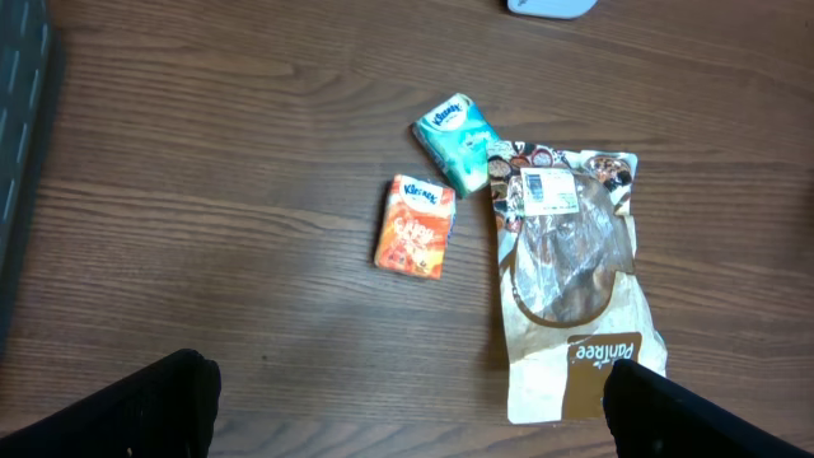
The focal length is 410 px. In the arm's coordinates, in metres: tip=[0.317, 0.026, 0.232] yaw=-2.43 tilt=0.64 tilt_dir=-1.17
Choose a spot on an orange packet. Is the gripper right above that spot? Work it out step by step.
Orange packet: pixel (420, 214)
Where the gripper would land: (339, 317)
Offset right in the image ≈ 0.057 m
Offset up in the image ≈ 0.079 m
Image right, in the arm's axes = (cos(yaw), sin(yaw)) = (cos(-2.43), sin(-2.43)) = (-0.757, -0.653)
Image up, in the arm's axes = (-sin(yaw), cos(yaw)) = (0.653, -0.757)
Move = offset right * image right + offset up * image up = 0.057 * (-0.757, -0.653) + 0.079 * (0.653, -0.757) = (0.008, -0.097) m
Target = tip + move = (0.317, 0.026) + (0.008, -0.097) = (0.325, -0.071) m
Distance to move = sqrt(0.008^2 + (-0.097)^2) = 0.097 m
Lined up (within 0.02 m)? 0.097 >= 0.02, so no
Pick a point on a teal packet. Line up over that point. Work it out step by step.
Teal packet: pixel (453, 131)
Where the gripper would land: (339, 317)
Offset right in the image ≈ 0.085 m
Offset up in the image ≈ 0.150 m
Image right, in the arm's axes = (cos(yaw), sin(yaw)) = (cos(-2.43), sin(-2.43)) = (-0.757, -0.653)
Image up, in the arm's axes = (-sin(yaw), cos(yaw)) = (0.653, -0.757)
Move = offset right * image right + offset up * image up = 0.085 * (-0.757, -0.653) + 0.150 * (0.653, -0.757) = (0.034, -0.169) m
Target = tip + move = (0.317, 0.026) + (0.034, -0.169) = (0.351, -0.143) m
Distance to move = sqrt(0.034^2 + (-0.169)^2) = 0.172 m
Lined up to begin with (within 0.02 m)? 0.172 >= 0.02, so no
